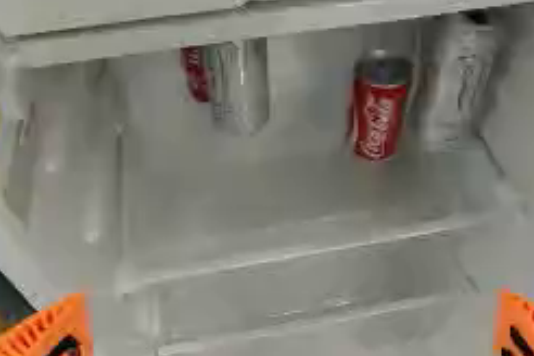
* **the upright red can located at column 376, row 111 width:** 0.054 metres
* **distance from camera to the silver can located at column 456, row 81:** 0.475 metres
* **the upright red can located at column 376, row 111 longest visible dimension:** 0.107 metres
